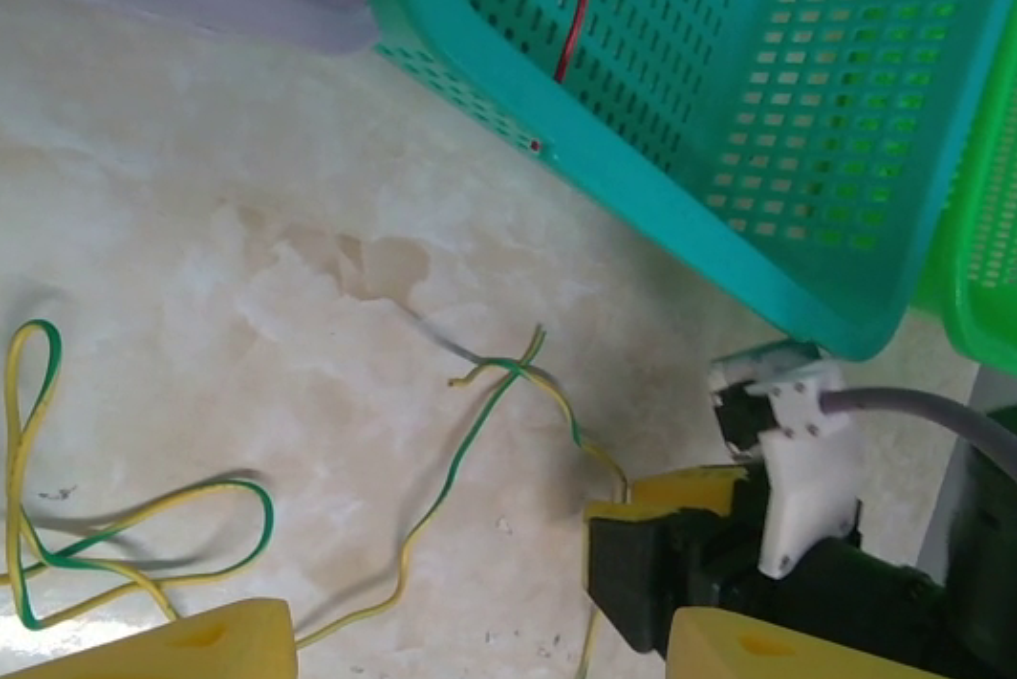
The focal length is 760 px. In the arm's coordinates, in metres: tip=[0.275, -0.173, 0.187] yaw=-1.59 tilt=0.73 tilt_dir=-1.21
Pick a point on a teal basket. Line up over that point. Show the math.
Teal basket: at (763, 102)
Where the gripper would land: (113, 388)
Gap right in the image ≈ 0.281 m
Gap up in the image ≈ 0.103 m
Image right, in the arm's axes = (cos(yaw), sin(yaw)) = (cos(-1.59), sin(-1.59)) = (-0.019, -1.000)
Image up, in the arm's axes = (-sin(yaw), cos(yaw)) = (1.000, -0.019)
Move = gap right × image right + gap up × image up = 0.281 × (-0.019, -1.000) + 0.103 × (1.000, -0.019) = (0.098, -0.283) m
Goal = tip + move = (0.275, -0.173) + (0.098, -0.283) = (0.373, -0.456) m
Distance to move = √(0.098² + (-0.283)²) = 0.299 m
Lined up already (within 0.02 m)? 0.299 ≥ 0.02, so no
